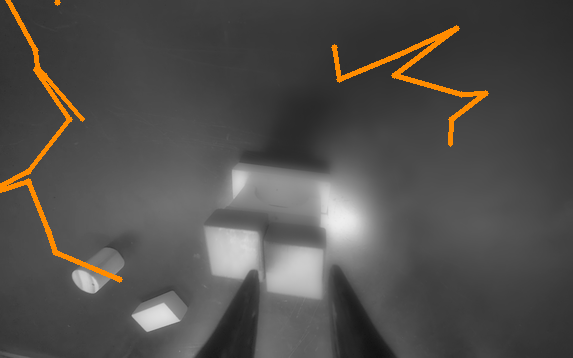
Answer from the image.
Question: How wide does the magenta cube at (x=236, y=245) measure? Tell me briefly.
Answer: 2.9 cm, roughly.

